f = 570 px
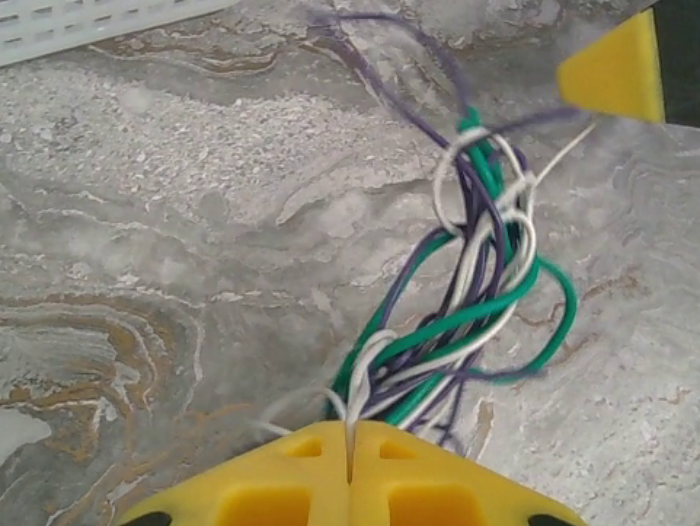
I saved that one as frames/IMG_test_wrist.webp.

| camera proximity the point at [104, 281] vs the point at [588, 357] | point at [104, 281] |
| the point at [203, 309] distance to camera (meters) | 0.190 |
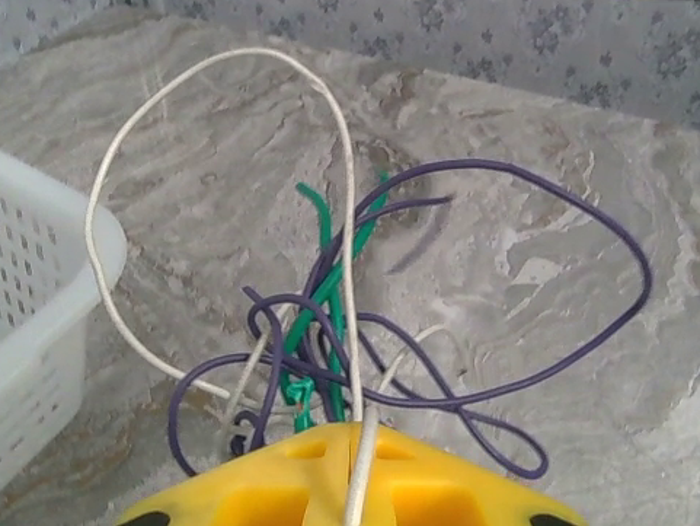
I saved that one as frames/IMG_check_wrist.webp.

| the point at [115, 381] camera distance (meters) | 0.291 |
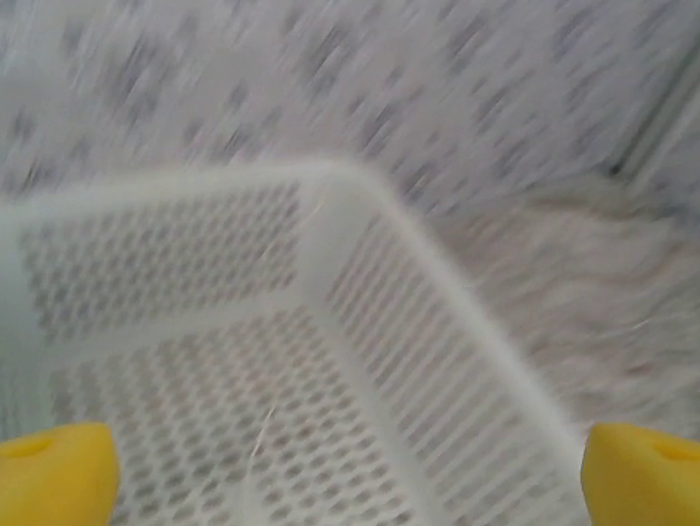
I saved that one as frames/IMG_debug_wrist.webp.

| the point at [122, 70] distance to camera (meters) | 0.285 |
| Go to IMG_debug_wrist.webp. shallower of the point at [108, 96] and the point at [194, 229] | point at [108, 96] |
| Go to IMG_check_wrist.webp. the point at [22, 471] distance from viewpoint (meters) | 0.257 |
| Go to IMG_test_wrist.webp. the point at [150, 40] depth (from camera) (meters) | 0.231 |
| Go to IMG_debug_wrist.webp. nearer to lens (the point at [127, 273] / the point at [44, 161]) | point at [44, 161] |
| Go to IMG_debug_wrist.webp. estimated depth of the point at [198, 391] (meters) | 0.354 |
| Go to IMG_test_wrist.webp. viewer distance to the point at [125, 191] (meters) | 0.200 |
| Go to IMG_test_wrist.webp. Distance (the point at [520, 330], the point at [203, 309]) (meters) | 0.119 |
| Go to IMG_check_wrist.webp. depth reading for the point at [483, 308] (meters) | 0.335 |
